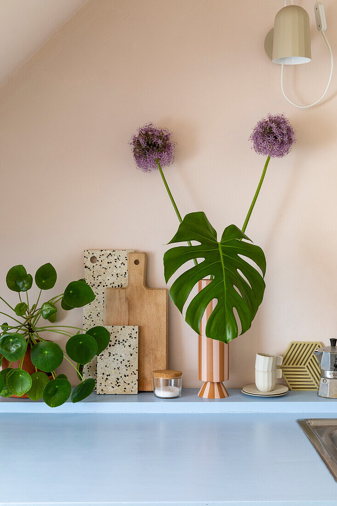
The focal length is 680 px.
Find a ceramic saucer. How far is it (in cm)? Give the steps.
Position in the image: (265, 394)
Edges: (241, 390), (287, 390)
Span in pixels = 287 - 241 = 46 px
Real span ≈ 13.0 cm
Depth = focal length * real span / span in pixels = 680 * 13.0 / 46 = 192.2 cm
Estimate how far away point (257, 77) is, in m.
1.991
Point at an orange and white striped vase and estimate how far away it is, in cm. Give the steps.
Position in the image: (212, 358)
Edges: (204, 279), (215, 398)
Span in pixels = sqrt((215 - 204)^2 + (398 - 279)^2) = 120 px
Real span ≈ 32.7 cm
Depth = focal length * real span / span in pixels = 680 * 32.7 / 120 = 185.3 cm
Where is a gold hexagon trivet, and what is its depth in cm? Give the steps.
Position in the image: (301, 365)
Edges: (301, 389), (302, 341)
Span in pixels = sqrt((302 - 301)^2 + (389 - 341)^2) = 48 px
Real span ≈ 14.1 cm
Depth = focal length * real span / span in pixels = 680 * 14.1 / 48 = 199.8 cm
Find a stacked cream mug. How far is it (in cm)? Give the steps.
Position in the image: (267, 370)
Edges: (264, 391), (270, 354)
Span in pixels = sqrt((270 - 264)^2 + (391 - 354)^2) = 37 px
Real span ≈ 10.2 cm
Depth = focal length * real span / span in pixels = 680 * 10.2 / 37 = 187.5 cm
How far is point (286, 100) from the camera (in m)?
1.986
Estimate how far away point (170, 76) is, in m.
1.995
